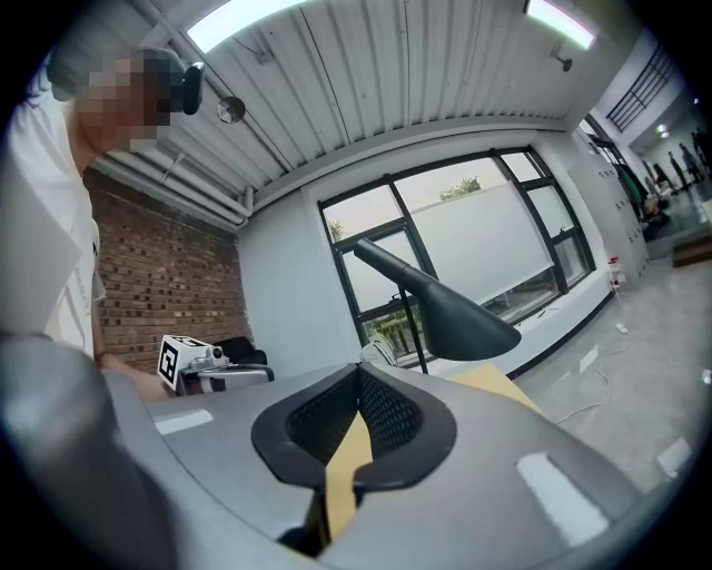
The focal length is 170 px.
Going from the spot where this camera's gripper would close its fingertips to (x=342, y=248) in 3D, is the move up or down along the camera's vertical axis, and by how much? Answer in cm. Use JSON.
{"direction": "up", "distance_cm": 42.0}

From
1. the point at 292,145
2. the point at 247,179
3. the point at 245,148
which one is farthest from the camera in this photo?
the point at 247,179

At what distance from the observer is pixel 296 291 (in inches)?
66.25

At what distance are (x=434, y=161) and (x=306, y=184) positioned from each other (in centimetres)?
166.4

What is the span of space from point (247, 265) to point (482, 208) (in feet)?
9.673

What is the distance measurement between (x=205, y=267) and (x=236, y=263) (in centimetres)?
47.3

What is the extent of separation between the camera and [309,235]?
5.690ft

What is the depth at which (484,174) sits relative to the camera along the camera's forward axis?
1.747 metres

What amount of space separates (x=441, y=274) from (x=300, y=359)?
67.27 inches

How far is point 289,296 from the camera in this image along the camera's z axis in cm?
169.1

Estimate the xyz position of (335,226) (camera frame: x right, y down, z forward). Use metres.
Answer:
(-0.271, -0.669, 2.002)

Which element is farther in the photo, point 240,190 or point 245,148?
point 240,190

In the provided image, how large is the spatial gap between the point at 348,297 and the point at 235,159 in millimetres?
1913

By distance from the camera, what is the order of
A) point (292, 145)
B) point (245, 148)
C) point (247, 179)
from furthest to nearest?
point (247, 179) → point (292, 145) → point (245, 148)

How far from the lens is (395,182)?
193.5 cm

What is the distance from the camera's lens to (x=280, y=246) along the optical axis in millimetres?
1789

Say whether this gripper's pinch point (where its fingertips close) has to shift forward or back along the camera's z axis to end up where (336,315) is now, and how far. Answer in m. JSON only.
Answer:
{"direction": "forward", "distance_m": 1.435}

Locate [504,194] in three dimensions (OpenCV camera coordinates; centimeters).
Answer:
(191.9, -113.6, 164.5)

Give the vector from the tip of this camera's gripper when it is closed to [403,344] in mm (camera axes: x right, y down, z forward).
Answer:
(490, 618, 1585)

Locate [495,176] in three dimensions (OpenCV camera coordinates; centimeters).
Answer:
(190.0, -144.2, 171.5)

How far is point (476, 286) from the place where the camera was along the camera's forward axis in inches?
63.40

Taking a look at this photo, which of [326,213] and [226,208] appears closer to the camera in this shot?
[226,208]

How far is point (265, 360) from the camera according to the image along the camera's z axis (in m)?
1.268

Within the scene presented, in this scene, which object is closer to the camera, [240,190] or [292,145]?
[292,145]

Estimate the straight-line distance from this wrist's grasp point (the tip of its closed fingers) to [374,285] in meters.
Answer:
1.709

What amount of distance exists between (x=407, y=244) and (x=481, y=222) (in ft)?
3.139

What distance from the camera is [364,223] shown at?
1.941m
